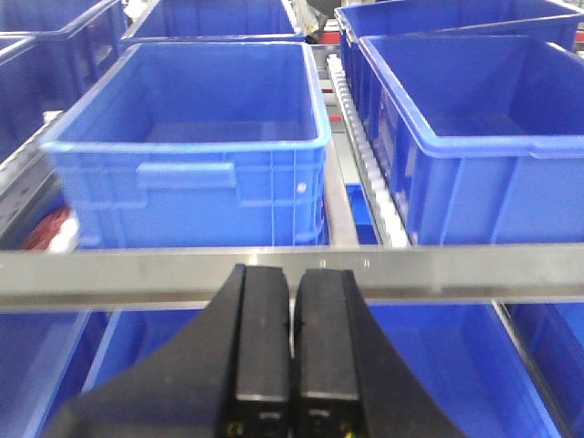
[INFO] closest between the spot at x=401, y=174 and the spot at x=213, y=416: the spot at x=213, y=416
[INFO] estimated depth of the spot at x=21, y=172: 71 cm
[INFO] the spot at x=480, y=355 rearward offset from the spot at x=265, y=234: 42 cm
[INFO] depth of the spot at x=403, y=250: 57 cm
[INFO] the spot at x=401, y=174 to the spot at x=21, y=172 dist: 58 cm
